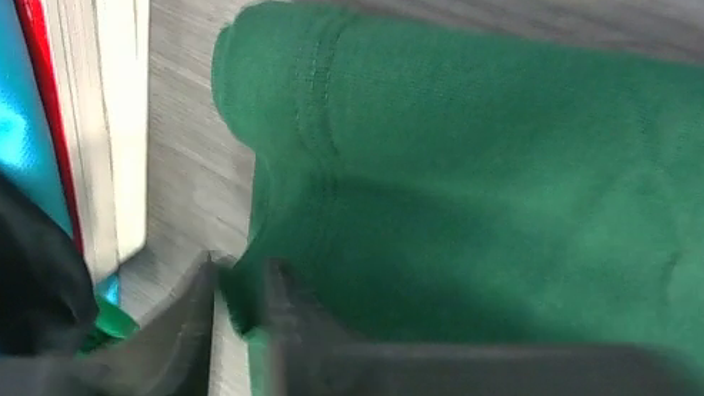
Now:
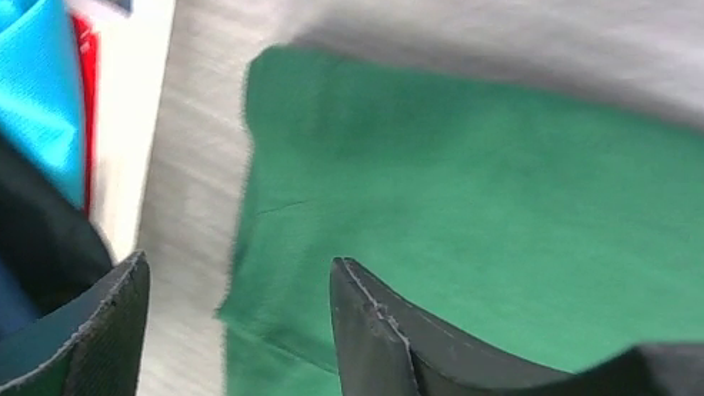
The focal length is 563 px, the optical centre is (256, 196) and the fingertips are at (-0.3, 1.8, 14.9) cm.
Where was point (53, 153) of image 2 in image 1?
[7, 149]
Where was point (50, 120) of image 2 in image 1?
out of view
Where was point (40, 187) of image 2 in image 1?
out of view
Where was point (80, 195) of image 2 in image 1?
[55, 191]
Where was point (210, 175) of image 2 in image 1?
[216, 160]
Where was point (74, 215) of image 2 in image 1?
[39, 218]
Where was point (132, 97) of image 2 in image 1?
[107, 70]
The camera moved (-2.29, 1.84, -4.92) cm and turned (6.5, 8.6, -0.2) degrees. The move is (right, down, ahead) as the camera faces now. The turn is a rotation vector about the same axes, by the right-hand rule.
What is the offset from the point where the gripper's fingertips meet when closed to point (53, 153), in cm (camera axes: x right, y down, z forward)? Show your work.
Match in image 1: (7, 149)
Lens distortion: small
Without the rotation = (7, 149) rotated by (-6.5, -8.6, 0.2) degrees = (-101, 211)
Parallax in x = -101 - 53 = -154 px
Pixels from centre = -101 - 256 = -357 px
Depth = (focal length * move right - pixels from centre * move ahead) / parallax = (563 * (-2.29) - (-357) * (-4.92)) / (-154) = (-1289.27 - 1756.44) / (-154) = -3045.71 / (-154) = 19.8 cm
Right of the camera = (x - centre x) * depth / focal length = (53 - 256) * 19.8 / 563 = -7.1 cm
Down from the camera = (y - centre y) * depth / focal length = (153 - 196) * 19.8 / 563 = -1.5 cm
Offset = (right, down, depth) - fingertips = (-7.1, -1.5, 19.8) - (-0.3, 1.8, 14.9) = (-6.8, -3.3, 4.9) cm
Between the fingers? no
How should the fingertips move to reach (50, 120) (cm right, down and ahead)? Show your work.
Match in image 1: out of view, so can't triangulate
Depth by eye ~ 18.7 cm
Right of the camera = (x - centre x) * depth / focal length = (50 - 256) * 18.7 / 563 = -6.8 cm
Down from the camera = (y - centre y) * depth / focal length = (120 - 196) * 18.7 / 563 = -2.5 cm
Offset = (right, down, depth) - fingertips = (-6.8, -2.5, 18.7) - (-0.3, 1.8, 14.9) = (-6.5, -4.3, 3.8) cm
Between the fingers? no
